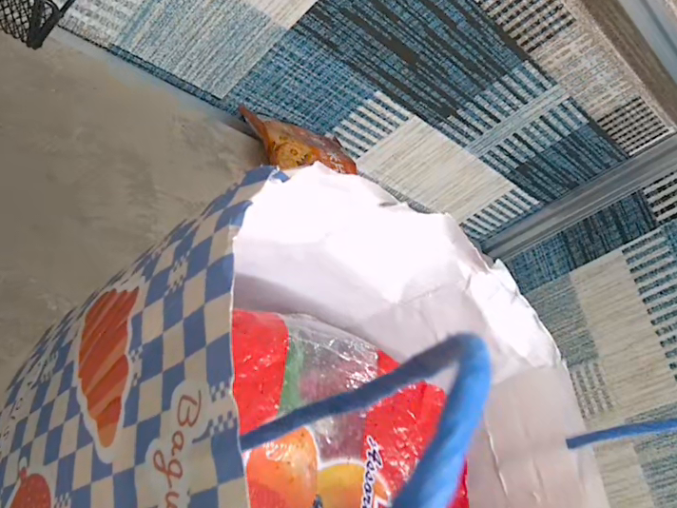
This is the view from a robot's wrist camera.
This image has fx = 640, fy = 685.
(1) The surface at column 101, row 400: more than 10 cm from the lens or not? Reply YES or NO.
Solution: YES
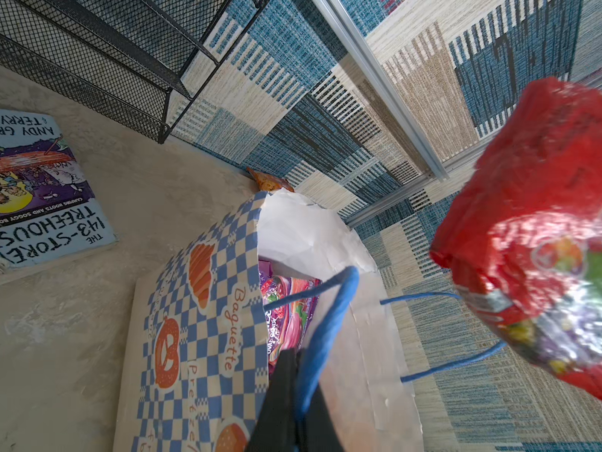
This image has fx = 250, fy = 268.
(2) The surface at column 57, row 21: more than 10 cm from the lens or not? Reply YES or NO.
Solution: YES
